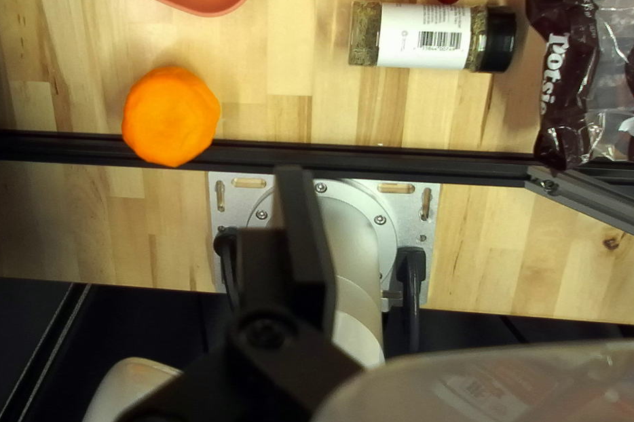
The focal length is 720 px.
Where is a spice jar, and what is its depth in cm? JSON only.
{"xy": [407, 36], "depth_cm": 47.3}
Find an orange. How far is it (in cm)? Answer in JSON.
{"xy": [172, 104], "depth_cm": 51.7}
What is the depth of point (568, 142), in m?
0.482
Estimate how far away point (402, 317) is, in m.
0.635
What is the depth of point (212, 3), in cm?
51.2
